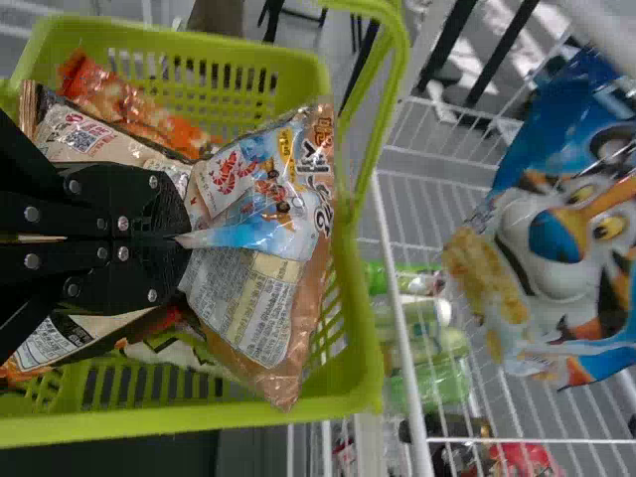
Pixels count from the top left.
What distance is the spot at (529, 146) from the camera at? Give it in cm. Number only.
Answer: 38.4
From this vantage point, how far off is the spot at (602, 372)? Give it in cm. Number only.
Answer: 33.1
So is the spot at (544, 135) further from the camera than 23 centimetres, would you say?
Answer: Yes.
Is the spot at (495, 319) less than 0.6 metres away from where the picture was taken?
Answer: Yes.
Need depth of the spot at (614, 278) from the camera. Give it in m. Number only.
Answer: 0.292
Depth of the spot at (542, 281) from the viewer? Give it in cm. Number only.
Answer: 33.1
